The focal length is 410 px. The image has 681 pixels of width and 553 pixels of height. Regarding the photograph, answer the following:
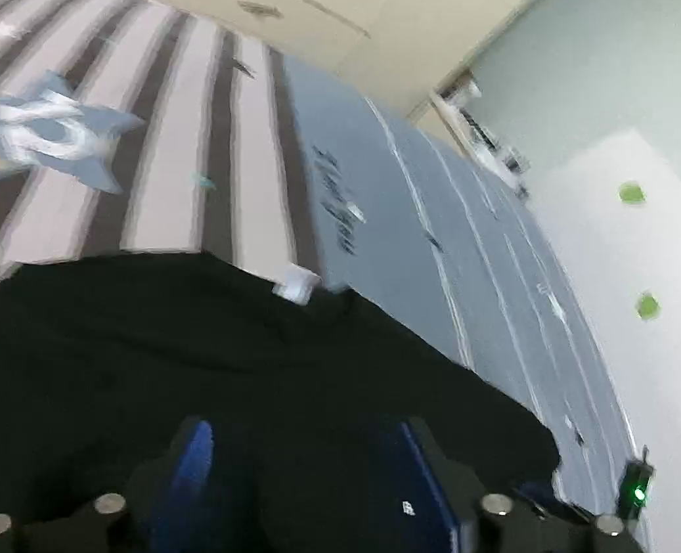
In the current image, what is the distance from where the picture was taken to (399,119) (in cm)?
86.0

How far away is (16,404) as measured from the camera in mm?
164

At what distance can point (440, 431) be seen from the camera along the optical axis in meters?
0.355

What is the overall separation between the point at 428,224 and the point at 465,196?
10.18 inches

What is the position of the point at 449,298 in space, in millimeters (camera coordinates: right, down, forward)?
(147, 28, 529)

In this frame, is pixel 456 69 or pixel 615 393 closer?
pixel 615 393

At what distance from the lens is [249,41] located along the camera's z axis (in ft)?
2.153

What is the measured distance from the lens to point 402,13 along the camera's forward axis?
1242 mm

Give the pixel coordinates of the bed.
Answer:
(159, 163)

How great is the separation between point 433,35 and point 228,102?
1218mm

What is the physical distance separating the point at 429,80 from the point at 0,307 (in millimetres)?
1648

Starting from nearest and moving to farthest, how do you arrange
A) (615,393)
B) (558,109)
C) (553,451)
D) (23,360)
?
(23,360)
(553,451)
(615,393)
(558,109)

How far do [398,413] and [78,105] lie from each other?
43.4cm

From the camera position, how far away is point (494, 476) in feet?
1.205

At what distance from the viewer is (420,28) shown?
51.22 inches

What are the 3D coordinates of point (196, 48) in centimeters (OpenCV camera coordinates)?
(-21.1, -35.7, 52.2)

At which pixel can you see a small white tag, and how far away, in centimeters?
(297, 285), 36.2 centimeters

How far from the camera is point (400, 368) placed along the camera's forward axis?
370 mm

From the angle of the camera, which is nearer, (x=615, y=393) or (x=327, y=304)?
(x=327, y=304)
